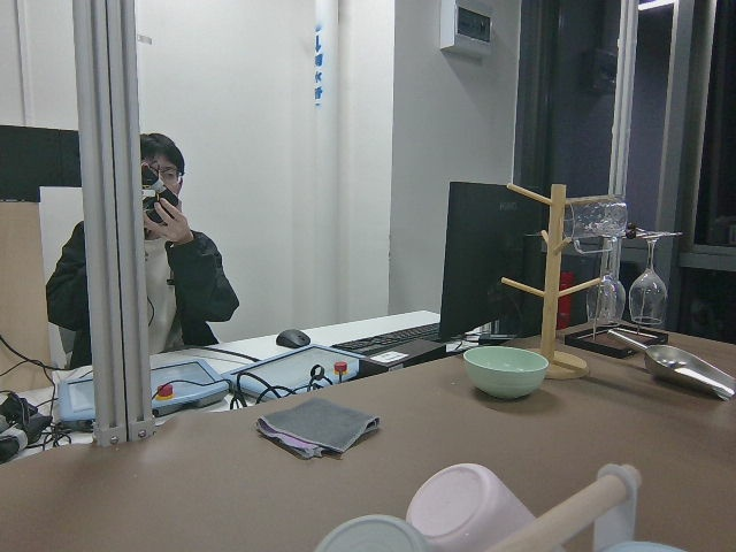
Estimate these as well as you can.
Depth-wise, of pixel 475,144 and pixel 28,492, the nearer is pixel 28,492.
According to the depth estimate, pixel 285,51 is nine feet from the camera.
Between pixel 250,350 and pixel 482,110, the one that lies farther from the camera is pixel 482,110.
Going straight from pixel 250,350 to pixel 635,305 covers three feet.
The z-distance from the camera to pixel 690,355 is three feet.
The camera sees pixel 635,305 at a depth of four feet.
